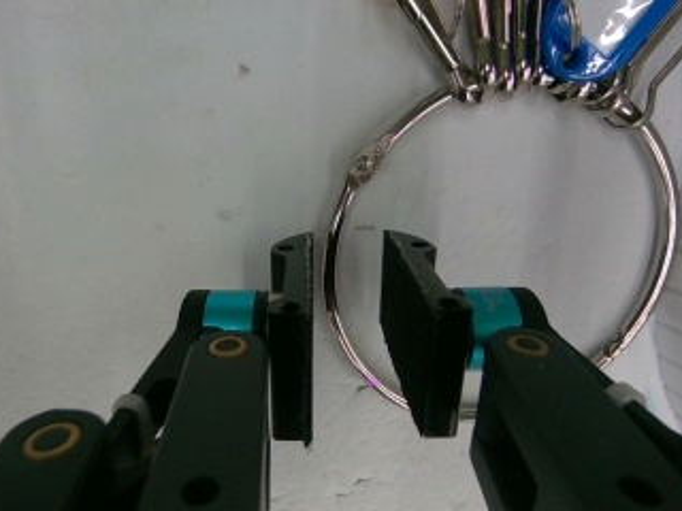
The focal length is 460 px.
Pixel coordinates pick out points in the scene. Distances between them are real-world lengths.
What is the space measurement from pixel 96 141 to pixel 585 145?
0.113 meters

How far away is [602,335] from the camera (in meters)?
0.128

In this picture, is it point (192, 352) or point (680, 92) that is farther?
point (680, 92)

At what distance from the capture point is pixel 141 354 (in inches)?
4.39

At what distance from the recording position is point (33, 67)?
93mm

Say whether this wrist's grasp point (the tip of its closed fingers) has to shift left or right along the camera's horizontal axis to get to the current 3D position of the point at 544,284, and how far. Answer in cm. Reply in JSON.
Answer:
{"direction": "right", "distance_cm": 5.3}

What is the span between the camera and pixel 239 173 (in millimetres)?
105

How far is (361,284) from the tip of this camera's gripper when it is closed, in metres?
0.007

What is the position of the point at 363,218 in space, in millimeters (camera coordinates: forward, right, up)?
(112, 5, 9)

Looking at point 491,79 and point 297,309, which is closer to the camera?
point 297,309

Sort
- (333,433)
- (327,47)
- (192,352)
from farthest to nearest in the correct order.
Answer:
(333,433)
(327,47)
(192,352)

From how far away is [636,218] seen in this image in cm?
12.2

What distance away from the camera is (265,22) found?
0.322ft

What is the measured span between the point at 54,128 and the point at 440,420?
98 millimetres

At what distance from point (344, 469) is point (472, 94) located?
101 millimetres

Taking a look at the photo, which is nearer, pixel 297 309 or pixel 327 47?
pixel 297 309

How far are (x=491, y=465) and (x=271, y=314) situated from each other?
1.49 inches

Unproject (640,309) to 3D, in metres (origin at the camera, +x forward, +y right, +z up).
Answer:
(0.127, 0.077, -0.014)

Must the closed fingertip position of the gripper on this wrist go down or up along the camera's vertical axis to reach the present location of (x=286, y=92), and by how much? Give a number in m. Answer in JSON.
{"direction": "up", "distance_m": 0.043}

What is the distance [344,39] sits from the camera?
0.101 metres

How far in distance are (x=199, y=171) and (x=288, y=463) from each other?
0.265ft

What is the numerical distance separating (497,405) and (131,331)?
8.6 cm

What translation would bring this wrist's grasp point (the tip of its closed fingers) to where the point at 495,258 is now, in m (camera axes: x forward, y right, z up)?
(0.006, 0.039, 0.006)

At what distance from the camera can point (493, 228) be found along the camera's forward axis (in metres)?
0.117

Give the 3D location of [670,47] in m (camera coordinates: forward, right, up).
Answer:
(0.111, 0.074, 0.047)

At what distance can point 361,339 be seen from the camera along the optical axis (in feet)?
0.390

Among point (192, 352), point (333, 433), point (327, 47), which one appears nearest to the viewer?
point (192, 352)
